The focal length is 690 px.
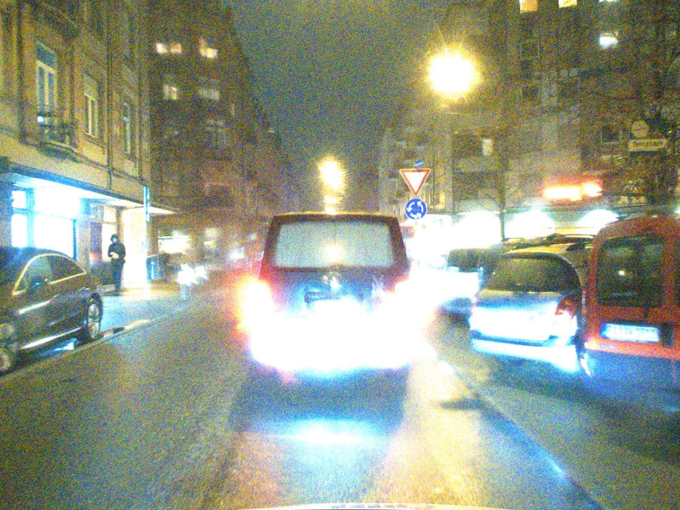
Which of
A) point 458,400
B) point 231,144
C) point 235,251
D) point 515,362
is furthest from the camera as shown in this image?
point 235,251

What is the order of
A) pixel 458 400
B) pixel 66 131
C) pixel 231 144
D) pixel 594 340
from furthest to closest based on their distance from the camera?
pixel 231 144 → pixel 66 131 → pixel 458 400 → pixel 594 340

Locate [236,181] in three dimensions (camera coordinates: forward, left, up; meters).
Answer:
(60.01, 9.07, 6.12)

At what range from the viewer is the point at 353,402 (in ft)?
24.0

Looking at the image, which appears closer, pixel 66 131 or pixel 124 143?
pixel 66 131

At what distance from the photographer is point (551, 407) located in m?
7.25

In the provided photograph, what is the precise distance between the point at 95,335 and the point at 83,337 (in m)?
0.21

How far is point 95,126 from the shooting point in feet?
80.0

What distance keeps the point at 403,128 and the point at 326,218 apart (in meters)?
11.2

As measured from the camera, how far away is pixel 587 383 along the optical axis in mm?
5913

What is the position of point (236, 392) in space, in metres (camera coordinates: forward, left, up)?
(7.72, 1.16, -1.47)

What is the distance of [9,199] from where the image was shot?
16.7 metres

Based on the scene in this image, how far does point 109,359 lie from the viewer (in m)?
9.95

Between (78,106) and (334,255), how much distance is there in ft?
55.2

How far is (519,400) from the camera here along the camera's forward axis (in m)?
7.45

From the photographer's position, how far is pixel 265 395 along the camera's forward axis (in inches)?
294

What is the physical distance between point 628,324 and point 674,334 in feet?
1.30

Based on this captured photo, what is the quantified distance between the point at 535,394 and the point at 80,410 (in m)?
4.77

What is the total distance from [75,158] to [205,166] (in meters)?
31.2

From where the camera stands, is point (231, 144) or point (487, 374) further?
point (231, 144)

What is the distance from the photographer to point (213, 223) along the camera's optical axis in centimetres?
5321

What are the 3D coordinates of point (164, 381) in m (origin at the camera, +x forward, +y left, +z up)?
(8.08, 2.06, -1.42)

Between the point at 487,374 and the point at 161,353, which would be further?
the point at 161,353
